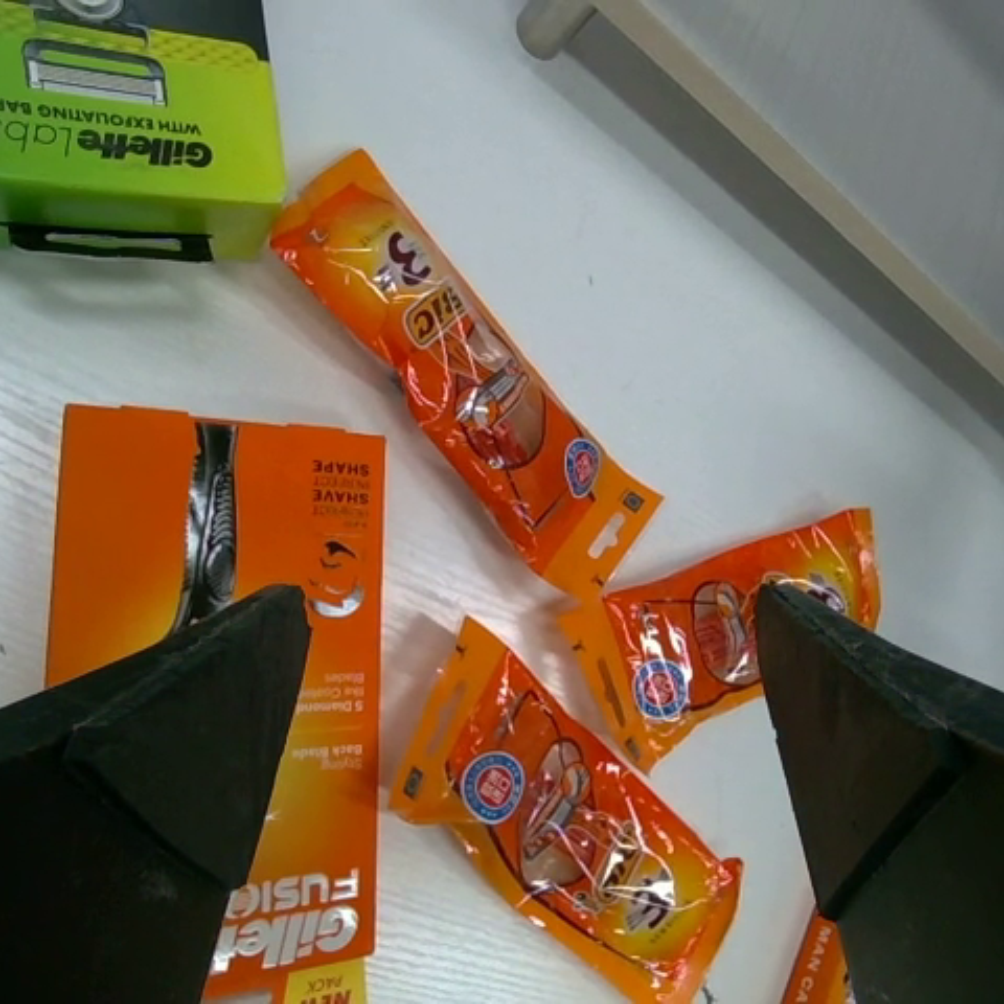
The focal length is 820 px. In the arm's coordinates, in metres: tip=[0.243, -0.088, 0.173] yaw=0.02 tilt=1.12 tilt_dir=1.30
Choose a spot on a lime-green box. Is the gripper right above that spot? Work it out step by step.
Lime-green box: pixel (84, 126)
Where the gripper would land: (324, 621)
Gap right in the image: about -0.079 m
Gap up in the image: about 0.134 m
Image right, in the arm's axes = (cos(yaw), sin(yaw)) = (cos(0.02), sin(0.02)) = (1.000, 0.020)
Image up, in the arm's axes = (-sin(yaw), cos(yaw)) = (-0.020, 1.000)
Move = gap right * image right + gap up * image up = -0.079 * (1.000, 0.020) + 0.134 * (-0.020, 1.000) = (-0.082, 0.132) m
Goal = tip + move = (0.243, -0.088) + (-0.082, 0.132) = (0.161, 0.044) m
Length of the move = sqrt((-0.082)^2 + 0.132^2) = 0.155 m
Lined up (within 0.02 m)? 0.155 >= 0.02, so no
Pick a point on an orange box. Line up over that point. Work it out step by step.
Orange box: pixel (275, 503)
Where the gripper would land: (324, 621)
Gap right in the image: about -0.018 m
Gap up in the image: about 0.037 m
Image right, in the arm's axes = (cos(yaw), sin(yaw)) = (cos(0.02), sin(0.02)) = (1.000, 0.020)
Image up, in the arm's axes = (-sin(yaw), cos(yaw)) = (-0.020, 1.000)
Move = gap right * image right + gap up * image up = -0.018 * (1.000, 0.020) + 0.037 * (-0.020, 1.000) = (-0.019, 0.037) m
Goal = tip + move = (0.243, -0.088) + (-0.019, 0.037) = (0.224, -0.051) m
Length of the move = sqrt((-0.019)^2 + 0.037^2) = 0.042 m
Lined up before moving (within 0.02 m)? 0.042 >= 0.02, so no
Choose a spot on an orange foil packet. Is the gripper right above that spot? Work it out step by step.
Orange foil packet: pixel (666, 649)
Where the gripper would land: (324, 621)
Gap right in the image: about 0.146 m
Gap up in the image: about -0.011 m
Image right, in the arm's axes = (cos(yaw), sin(yaw)) = (cos(0.02), sin(0.02)) = (1.000, 0.020)
Image up, in the arm's axes = (-sin(yaw), cos(yaw)) = (-0.020, 1.000)
Move = gap right * image right + gap up * image up = 0.146 * (1.000, 0.020) + (-0.011) * (-0.020, 1.000) = (0.146, -0.008) m
Goal = tip + move = (0.243, -0.088) + (0.146, -0.008) = (0.389, -0.096) m
Length of the move = sqrt(0.146^2 + (-0.008)^2) = 0.146 m
Lined up (within 0.02 m)? 0.146 >= 0.02, so no
